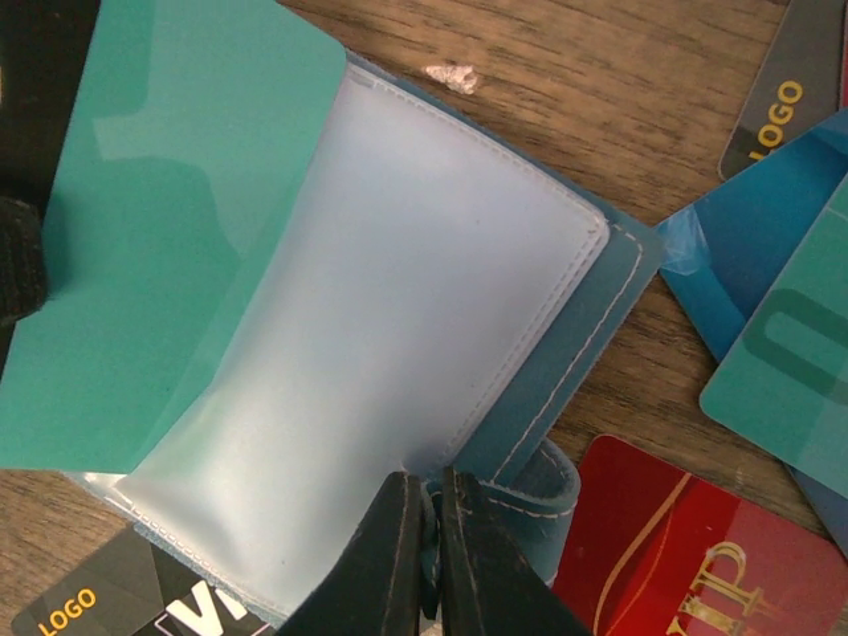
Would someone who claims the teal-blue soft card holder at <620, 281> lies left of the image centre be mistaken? yes
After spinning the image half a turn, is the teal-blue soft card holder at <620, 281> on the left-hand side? yes
